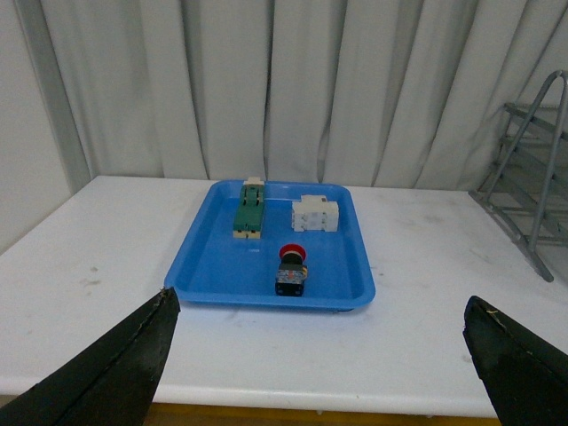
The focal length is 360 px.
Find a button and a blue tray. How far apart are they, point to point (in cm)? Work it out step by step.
Button: pixel (292, 271), depth ≈ 46.1 cm
Blue tray: pixel (267, 284), depth ≈ 48.8 cm
Gap in the image plane ≈ 4.0 cm
Depth gap = 48.8 - 46.1 = 2.7 cm
Total distance = √(gap in the image plane² + depth gap²) = √(4.0² + 2.7²) = 4.8 cm
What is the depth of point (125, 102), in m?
0.658
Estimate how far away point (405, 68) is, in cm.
61.6
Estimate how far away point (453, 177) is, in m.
0.731
